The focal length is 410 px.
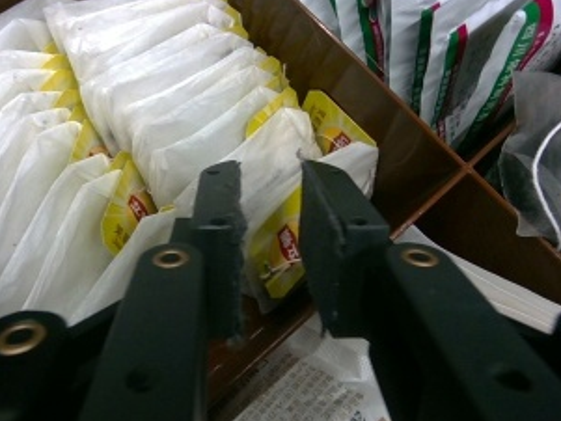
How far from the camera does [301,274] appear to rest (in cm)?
11.2

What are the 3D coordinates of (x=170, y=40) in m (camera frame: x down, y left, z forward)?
(-0.054, 0.035, 0.125)

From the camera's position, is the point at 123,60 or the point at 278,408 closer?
the point at 278,408

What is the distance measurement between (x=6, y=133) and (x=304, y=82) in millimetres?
94

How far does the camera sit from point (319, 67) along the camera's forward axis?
5.25 inches

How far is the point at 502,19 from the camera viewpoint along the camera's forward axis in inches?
4.62

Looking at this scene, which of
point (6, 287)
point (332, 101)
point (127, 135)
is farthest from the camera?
point (332, 101)

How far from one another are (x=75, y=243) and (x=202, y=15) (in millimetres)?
84

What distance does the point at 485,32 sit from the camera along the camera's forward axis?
0.119 metres

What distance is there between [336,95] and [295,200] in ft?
0.131

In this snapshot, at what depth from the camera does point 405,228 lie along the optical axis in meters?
0.102

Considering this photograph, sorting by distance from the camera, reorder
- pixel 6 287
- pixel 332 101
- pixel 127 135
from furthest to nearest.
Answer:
1. pixel 332 101
2. pixel 127 135
3. pixel 6 287

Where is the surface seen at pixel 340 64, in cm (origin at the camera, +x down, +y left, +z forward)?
(-4.6, -1.8, 12.8)

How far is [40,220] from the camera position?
0.325 ft

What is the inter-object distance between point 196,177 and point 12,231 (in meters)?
0.050

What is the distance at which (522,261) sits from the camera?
111mm

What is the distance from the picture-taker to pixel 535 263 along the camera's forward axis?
10.9 cm

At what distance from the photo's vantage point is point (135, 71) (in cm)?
11.6

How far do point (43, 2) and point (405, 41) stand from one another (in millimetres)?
110

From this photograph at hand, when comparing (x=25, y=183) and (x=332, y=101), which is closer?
(x=25, y=183)

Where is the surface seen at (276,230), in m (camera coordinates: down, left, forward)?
(0.006, 0.001, 0.117)

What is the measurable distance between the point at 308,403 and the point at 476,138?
0.100 meters

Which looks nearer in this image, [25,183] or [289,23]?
[25,183]
